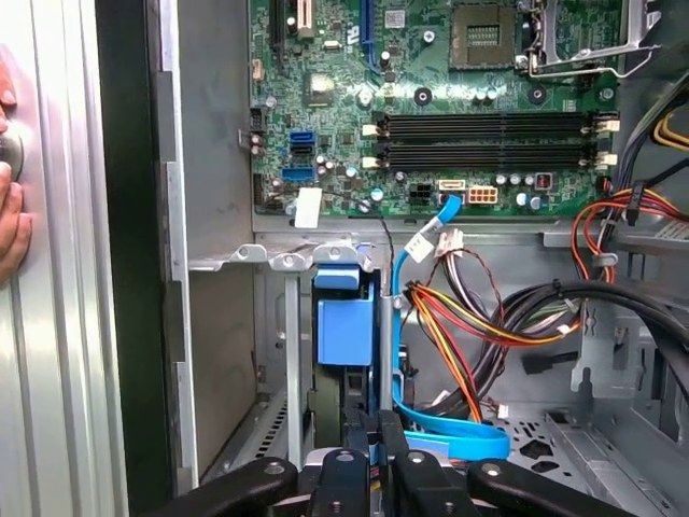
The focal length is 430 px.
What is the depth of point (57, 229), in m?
0.35
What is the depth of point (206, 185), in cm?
24.1
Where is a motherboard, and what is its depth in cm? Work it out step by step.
Position in the image: (393, 105)
Edge pixels: (251, 108), (615, 108)
Apparent size = 615 − 251 = 364 px
True size ≈ 24.4 cm
Distance from the camera = focal length × true size / apparent size = 430 × 24.4 / 364 = 28.8 cm
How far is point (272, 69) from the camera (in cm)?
29.7
